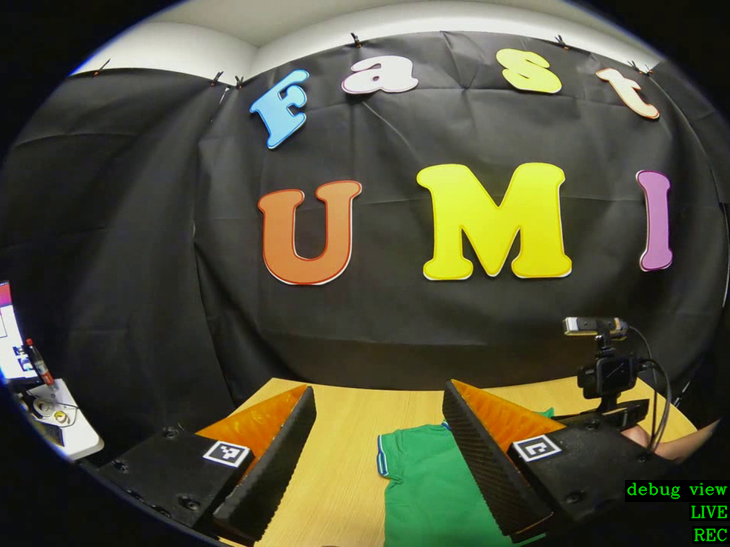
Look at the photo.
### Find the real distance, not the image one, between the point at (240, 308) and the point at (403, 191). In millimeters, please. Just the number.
531

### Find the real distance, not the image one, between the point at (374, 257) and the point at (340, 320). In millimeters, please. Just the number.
184

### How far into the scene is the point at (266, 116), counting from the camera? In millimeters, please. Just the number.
499

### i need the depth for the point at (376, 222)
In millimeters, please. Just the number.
512

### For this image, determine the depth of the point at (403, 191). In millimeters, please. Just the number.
494

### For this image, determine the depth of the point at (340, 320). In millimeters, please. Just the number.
554

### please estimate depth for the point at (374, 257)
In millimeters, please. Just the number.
524

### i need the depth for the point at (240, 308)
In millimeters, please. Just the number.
592

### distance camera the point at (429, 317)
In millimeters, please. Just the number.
516

